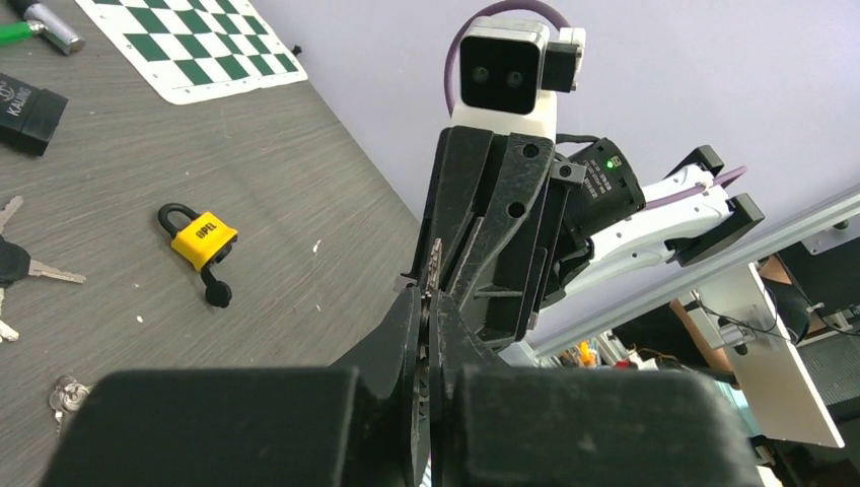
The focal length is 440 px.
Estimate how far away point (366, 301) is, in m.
0.57
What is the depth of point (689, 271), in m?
0.78
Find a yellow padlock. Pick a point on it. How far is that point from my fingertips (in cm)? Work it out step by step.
Where the fingertips would meet: pixel (420, 298), depth ≈ 14.9 cm
Yellow padlock: pixel (204, 240), depth ≈ 38.8 cm
Ahead = object depth - fingertip depth = 38.8 - 14.9 = 23.9 cm
Right of the fingertips ≈ -19.8 cm
Down from the fingertips ≈ -2.2 cm
Total distance = √(ahead² + right² + down²) = √(23.9² + (-19.8)² + (-2.2)²) = 31.1 cm
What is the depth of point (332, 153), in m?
0.70
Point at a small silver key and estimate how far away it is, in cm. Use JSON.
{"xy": [40, 271], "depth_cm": 29.6}
